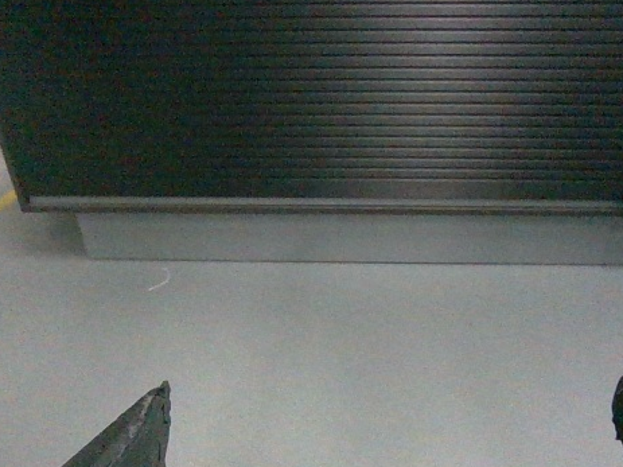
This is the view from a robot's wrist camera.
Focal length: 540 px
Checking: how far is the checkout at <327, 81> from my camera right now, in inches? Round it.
42 inches
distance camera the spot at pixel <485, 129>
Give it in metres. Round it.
1.09 metres
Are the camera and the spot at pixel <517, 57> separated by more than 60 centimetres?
Yes
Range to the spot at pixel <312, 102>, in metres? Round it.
1.09 metres
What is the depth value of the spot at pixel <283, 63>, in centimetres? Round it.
106 centimetres
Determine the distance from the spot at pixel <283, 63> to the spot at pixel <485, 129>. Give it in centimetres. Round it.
42 centimetres
